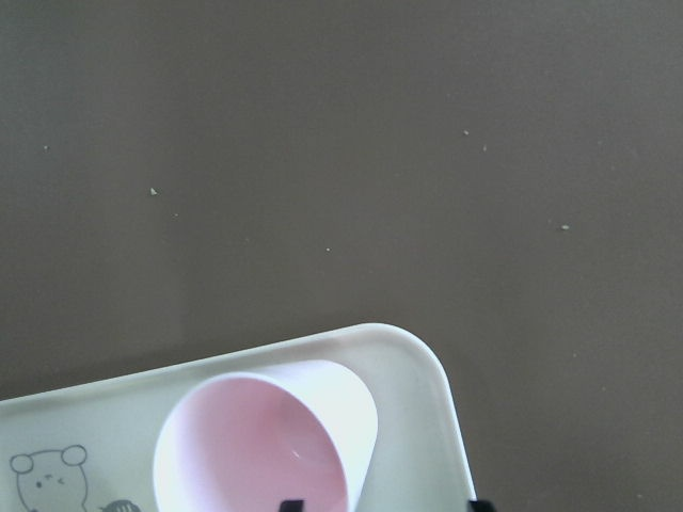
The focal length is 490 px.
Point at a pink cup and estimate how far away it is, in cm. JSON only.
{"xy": [267, 447], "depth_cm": 24.9}
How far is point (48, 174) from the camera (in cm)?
29.5
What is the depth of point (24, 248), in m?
0.301
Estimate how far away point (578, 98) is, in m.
0.218
